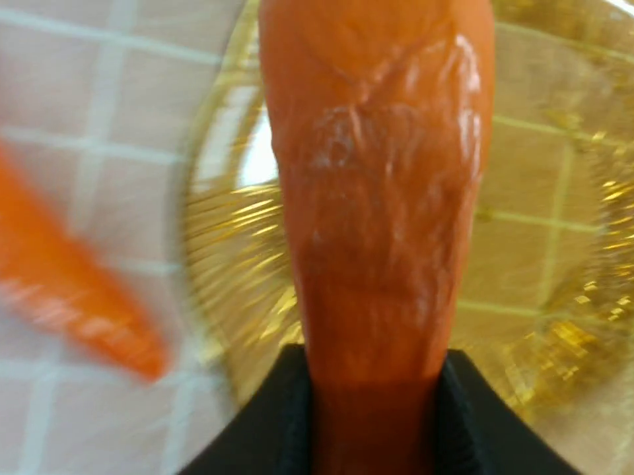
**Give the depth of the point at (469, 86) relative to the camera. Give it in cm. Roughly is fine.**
~8 cm

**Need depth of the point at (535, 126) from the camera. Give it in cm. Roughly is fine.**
~26 cm

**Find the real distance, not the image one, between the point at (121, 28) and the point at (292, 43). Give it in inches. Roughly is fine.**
~7 in

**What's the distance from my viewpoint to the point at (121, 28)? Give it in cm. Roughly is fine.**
~23 cm

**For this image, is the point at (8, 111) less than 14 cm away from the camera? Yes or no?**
No

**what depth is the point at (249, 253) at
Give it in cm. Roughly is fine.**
~24 cm

